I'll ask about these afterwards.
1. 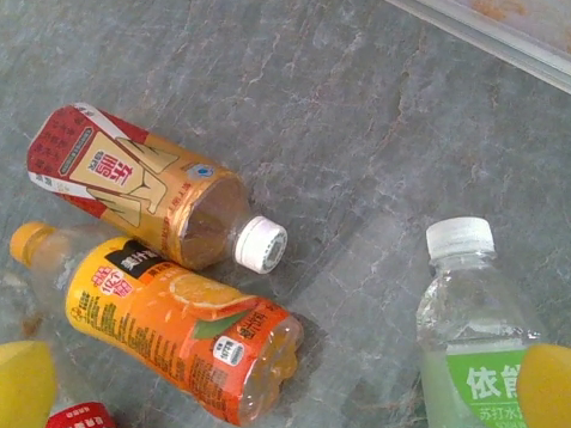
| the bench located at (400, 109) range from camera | 12.2 inches. |
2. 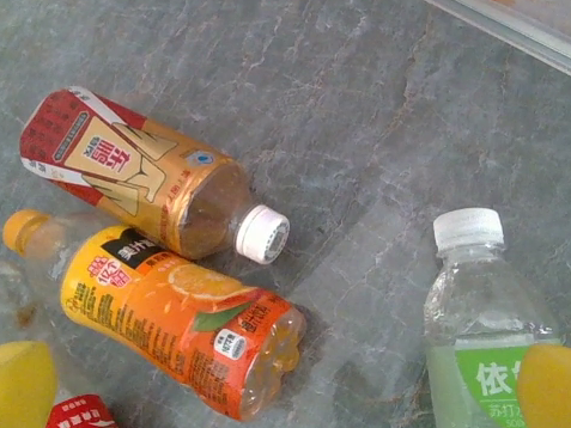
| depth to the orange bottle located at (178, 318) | 9.2 inches. |
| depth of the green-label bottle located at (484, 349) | 7.7 inches. |
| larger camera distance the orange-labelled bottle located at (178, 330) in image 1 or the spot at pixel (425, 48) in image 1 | The spot at pixel (425, 48) in image 1. |
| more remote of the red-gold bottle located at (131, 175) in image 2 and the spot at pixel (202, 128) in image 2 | The spot at pixel (202, 128) in image 2. |
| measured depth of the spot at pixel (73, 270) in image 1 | 10.7 inches. |
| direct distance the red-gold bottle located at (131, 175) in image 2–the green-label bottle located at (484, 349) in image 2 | 7.8 inches. |
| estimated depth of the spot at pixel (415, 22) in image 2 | 12.4 inches. |
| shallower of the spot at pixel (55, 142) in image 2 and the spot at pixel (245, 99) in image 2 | The spot at pixel (55, 142) in image 2. |
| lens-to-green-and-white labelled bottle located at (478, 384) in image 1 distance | 7.7 inches. |
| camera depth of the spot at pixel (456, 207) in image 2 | 10.7 inches. |
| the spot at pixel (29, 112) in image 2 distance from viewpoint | 15.6 inches. |
